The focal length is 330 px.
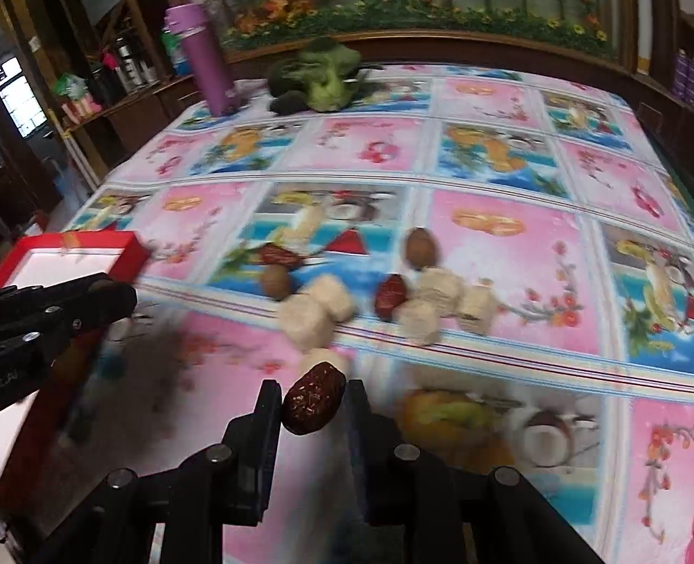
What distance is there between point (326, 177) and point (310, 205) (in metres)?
0.040

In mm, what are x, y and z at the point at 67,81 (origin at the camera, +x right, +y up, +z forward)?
(-1445, 1139, 1059)

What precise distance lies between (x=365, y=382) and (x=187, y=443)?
0.099m

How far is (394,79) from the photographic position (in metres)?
0.429

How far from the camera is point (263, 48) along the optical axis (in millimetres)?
1048

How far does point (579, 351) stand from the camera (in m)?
0.149

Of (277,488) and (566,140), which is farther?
(566,140)

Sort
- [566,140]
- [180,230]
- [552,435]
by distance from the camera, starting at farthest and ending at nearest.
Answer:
[566,140], [180,230], [552,435]

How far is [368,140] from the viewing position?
319mm

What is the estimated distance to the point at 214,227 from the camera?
26.2cm

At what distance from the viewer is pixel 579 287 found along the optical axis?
17.5 centimetres

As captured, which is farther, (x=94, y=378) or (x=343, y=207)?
(x=343, y=207)

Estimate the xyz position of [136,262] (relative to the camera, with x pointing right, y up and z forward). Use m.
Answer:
(-0.174, 0.019, 0.239)

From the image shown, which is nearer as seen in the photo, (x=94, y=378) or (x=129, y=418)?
(x=129, y=418)

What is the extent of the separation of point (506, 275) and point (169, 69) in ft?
5.364

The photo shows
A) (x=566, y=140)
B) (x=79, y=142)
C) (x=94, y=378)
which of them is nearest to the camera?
(x=94, y=378)

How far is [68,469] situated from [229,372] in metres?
0.135

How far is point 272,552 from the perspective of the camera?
106mm

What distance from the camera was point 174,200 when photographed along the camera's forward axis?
311mm

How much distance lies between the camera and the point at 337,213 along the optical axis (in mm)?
246

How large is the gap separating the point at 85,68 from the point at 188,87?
0.971 m

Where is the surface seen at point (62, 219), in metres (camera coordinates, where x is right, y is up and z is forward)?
(-2.498, 0.623, 2.129)

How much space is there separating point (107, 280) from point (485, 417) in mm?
206
